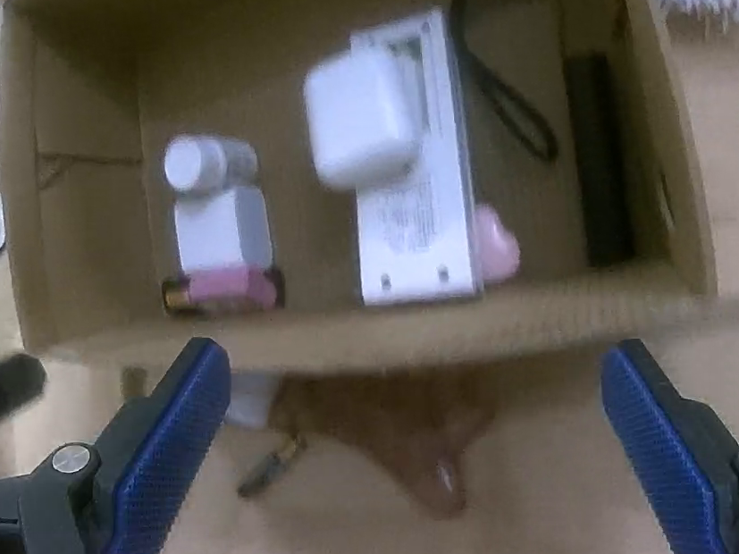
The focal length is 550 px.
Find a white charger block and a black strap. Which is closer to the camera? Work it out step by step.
White charger block: pixel (356, 116), depth ≈ 19.9 cm
Black strap: pixel (499, 89), depth ≈ 22.9 cm
Depths: 19.9 < 22.9
Closer to the camera: white charger block
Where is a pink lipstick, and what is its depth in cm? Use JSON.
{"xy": [227, 286], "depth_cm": 24.0}
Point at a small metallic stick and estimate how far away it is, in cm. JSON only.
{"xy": [271, 460], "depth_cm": 22.6}
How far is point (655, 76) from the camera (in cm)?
13.7
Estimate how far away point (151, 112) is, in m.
0.295
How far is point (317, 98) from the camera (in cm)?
20.9
